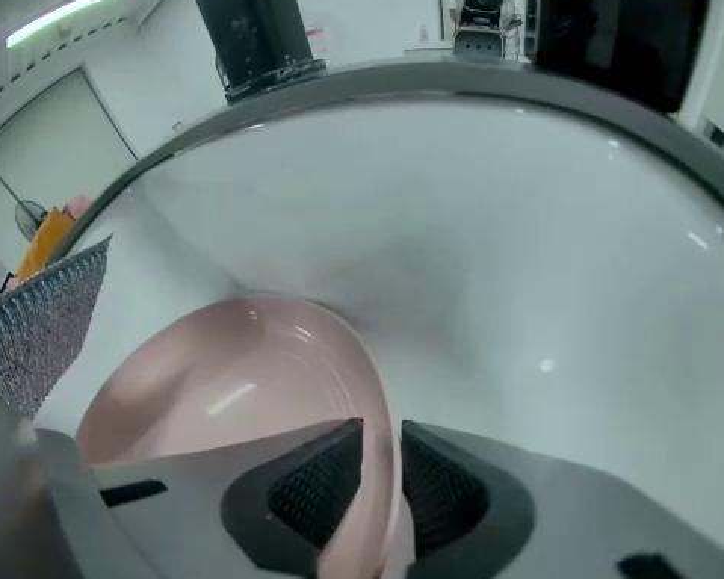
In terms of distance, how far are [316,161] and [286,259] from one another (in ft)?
0.217

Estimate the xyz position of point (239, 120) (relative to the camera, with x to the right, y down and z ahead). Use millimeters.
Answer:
(-65, -89, 100)

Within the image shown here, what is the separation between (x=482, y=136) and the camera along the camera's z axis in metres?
0.064

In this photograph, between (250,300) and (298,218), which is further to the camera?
(250,300)

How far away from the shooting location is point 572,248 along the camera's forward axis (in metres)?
0.058

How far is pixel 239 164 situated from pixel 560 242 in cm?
15.7

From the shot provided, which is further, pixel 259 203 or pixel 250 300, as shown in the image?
pixel 250 300

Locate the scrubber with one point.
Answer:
(38, 325)

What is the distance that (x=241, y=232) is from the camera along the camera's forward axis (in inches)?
5.91

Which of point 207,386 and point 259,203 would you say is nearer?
point 259,203

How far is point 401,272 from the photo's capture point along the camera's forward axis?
0.349 ft

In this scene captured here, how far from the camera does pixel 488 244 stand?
0.251ft

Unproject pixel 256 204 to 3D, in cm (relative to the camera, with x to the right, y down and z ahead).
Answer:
(-6.4, -5.1, 13.0)

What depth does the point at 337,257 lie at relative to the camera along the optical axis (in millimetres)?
123

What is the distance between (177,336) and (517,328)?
23.8 centimetres

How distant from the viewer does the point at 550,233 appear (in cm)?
6.2

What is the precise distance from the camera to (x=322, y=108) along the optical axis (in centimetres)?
8.3

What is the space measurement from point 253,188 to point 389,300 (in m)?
0.101
